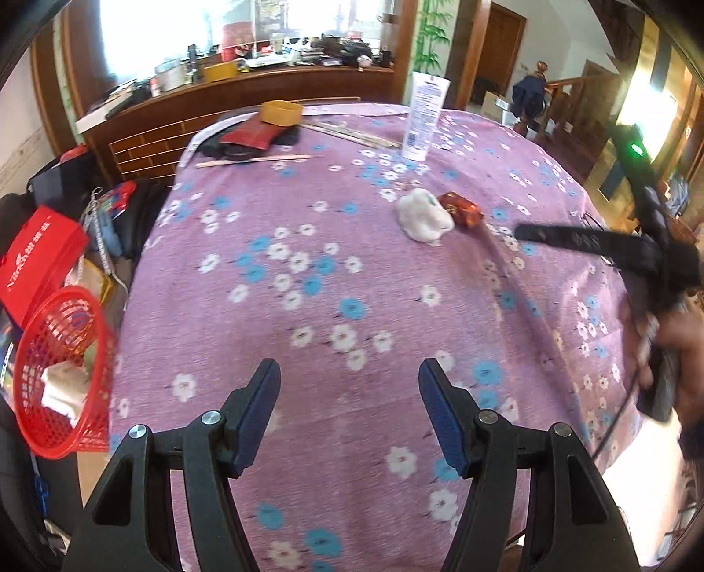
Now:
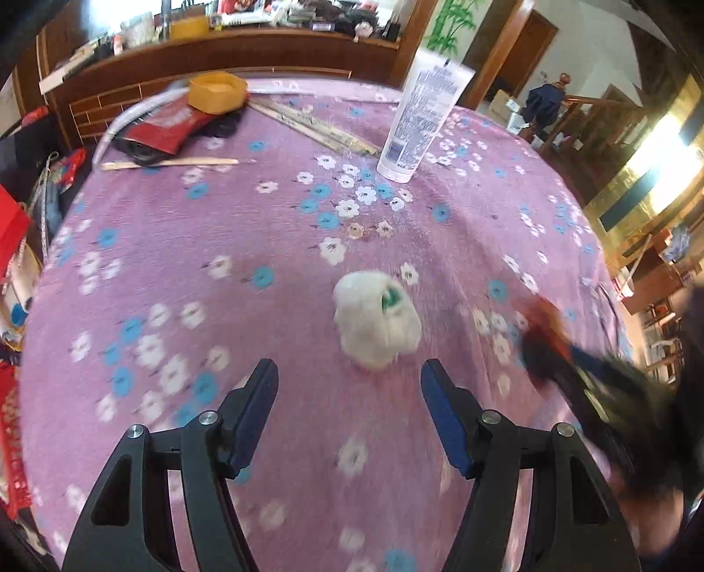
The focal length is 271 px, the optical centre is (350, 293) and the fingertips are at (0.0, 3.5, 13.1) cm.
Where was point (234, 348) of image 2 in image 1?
[341, 243]
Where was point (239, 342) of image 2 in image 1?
[343, 239]
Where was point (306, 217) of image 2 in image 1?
[366, 181]
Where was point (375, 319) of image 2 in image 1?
[427, 209]
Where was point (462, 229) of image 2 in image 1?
[467, 182]
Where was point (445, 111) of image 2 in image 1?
[437, 109]
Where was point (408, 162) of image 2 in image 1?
[421, 145]
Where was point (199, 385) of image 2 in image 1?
[320, 264]
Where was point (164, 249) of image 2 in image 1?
[274, 201]
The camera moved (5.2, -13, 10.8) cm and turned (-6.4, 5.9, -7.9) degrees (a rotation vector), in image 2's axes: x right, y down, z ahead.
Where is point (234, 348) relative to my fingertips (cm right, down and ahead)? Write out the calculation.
Match in image 1: (341, 243)
Lens distortion: small
With the camera's turn undone = (341, 243) rotated by (6.4, -5.9, 7.9) degrees = (322, 208)
Disparity in y = 208 - 348 = -140 px
Pixels from centre = 208 - 293 = -85 px
Depth = (focal length × move down - pixels from centre × move ahead) / disparity = (271 × (-13) - (-85) × 10.8) / (-140) = (-3523 - (-918)) / (-140) = -2605 / (-140) = 18.6 cm
Right of the camera ≈ -8.6 cm
Down from the camera ≈ 4.1 cm
From the fingertips = (right, down, depth) - fingertips = (-8.6, 4.1, 18.6) - (0.0, 3.5, 13.1) = (-8.6, 0.6, 5.5) cm
If I closed now, would that point be between the fingertips? no
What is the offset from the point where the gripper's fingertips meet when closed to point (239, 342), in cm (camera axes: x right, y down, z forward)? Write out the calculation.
Match in image 1: (343, 239)
Lens distortion: small
With the camera's turn undone = (343, 239) rotated by (6.4, -5.9, 7.9) degrees = (324, 204)
Disparity in y = 204 - 342 = -138 px
Pixels from centre = 204 - 293 = -89 px
Depth = (focal length × move down - pixels from centre × move ahead) / disparity = (271 × (-13) - (-89) × 10.8) / (-138) = (-3523 - (-961.2)) / (-138) = -2561.8 / (-138) = 18.6 cm
Right of the camera ≈ -8.2 cm
Down from the camera ≈ 3.6 cm
From the fingertips = (right, down, depth) - fingertips = (-8.2, 3.6, 18.6) - (0.0, 3.5, 13.1) = (-8.2, 0.1, 5.5) cm
If I closed now, would that point be between the fingertips? no
